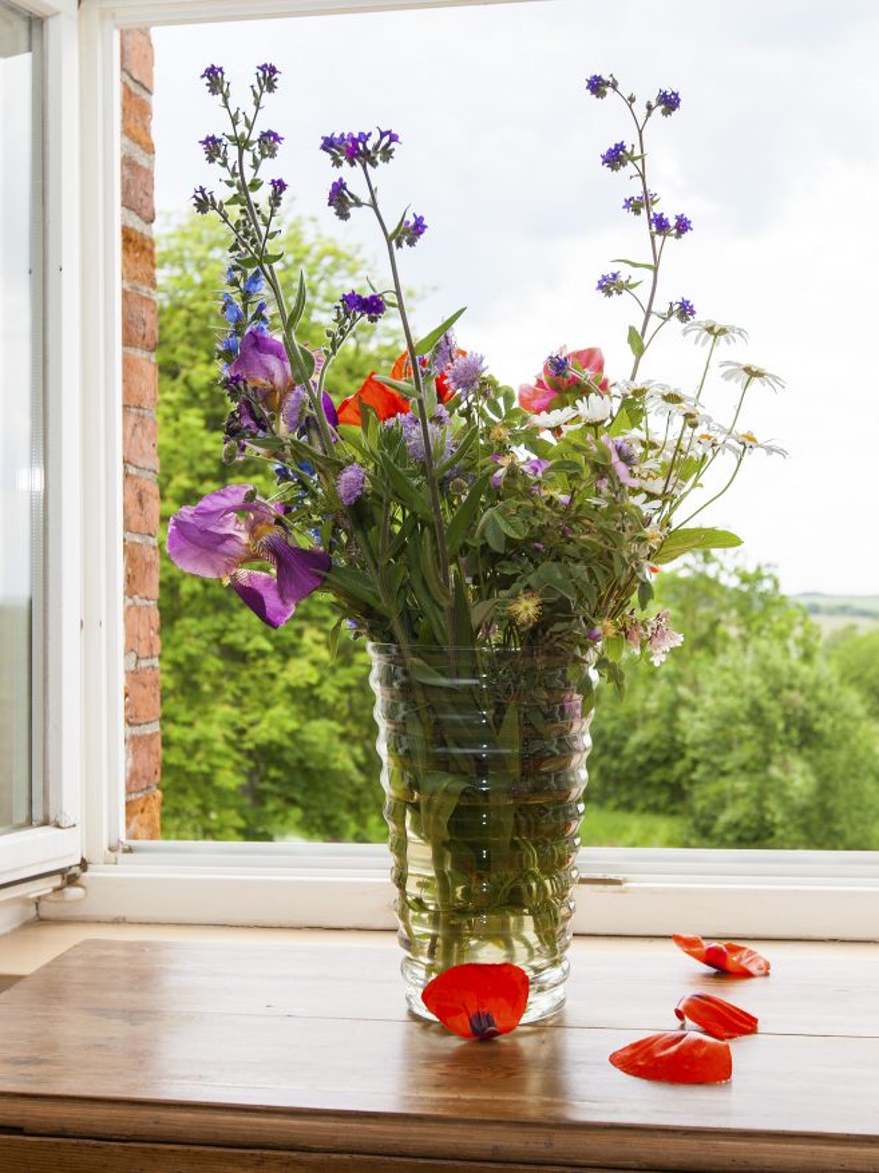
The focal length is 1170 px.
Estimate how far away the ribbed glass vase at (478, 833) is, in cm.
98.6
